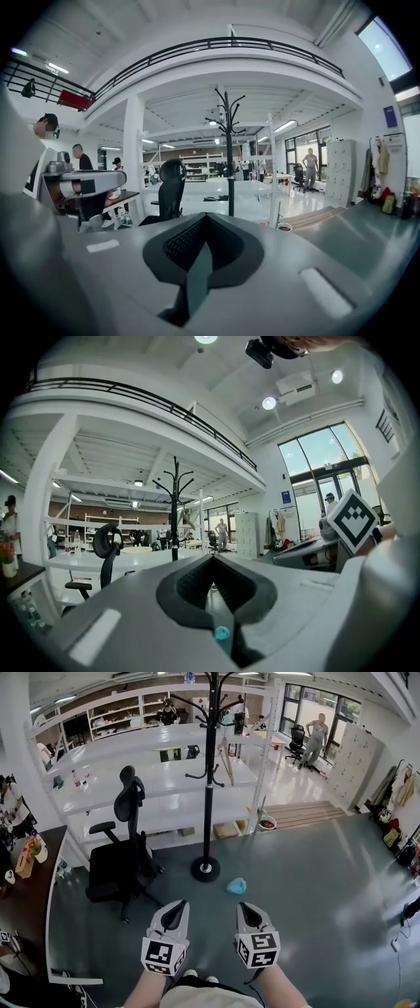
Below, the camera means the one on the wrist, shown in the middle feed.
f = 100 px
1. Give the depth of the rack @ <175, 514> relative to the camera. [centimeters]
roughly 75.4 cm
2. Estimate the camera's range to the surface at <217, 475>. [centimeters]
roughly 279.3 cm
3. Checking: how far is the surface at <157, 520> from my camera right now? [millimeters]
roughly 4260 mm
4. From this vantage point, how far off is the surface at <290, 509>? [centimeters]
roughly 287.0 cm
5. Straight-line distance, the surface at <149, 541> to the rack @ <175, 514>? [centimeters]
roughly 442.0 cm
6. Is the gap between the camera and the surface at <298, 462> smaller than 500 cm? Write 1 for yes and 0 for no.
1
